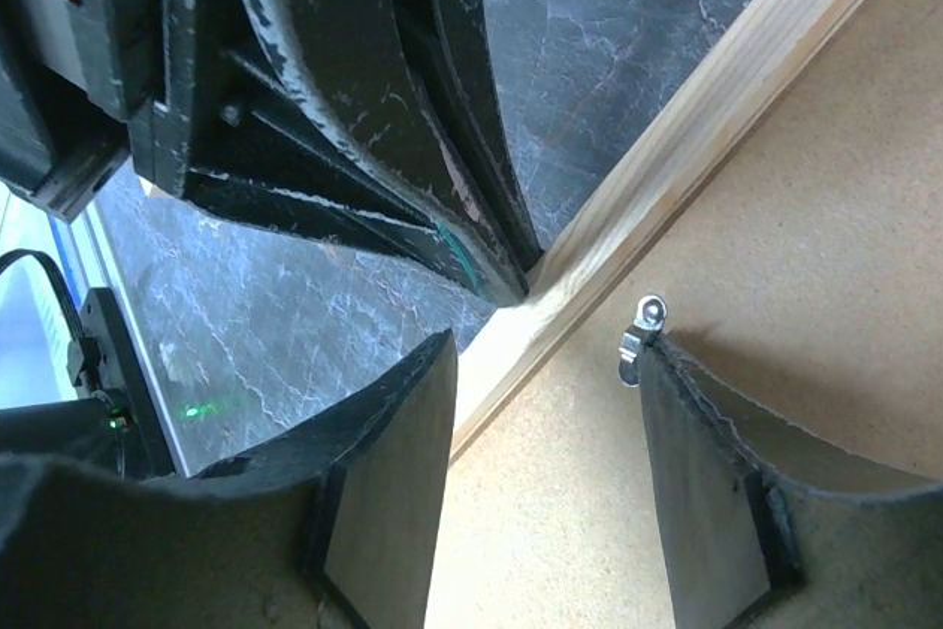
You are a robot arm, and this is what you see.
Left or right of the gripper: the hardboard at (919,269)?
Right.
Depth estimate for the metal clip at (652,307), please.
15.4 centimeters.
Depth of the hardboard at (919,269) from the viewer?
12.0 centimeters.
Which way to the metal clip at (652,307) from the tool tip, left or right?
Right.
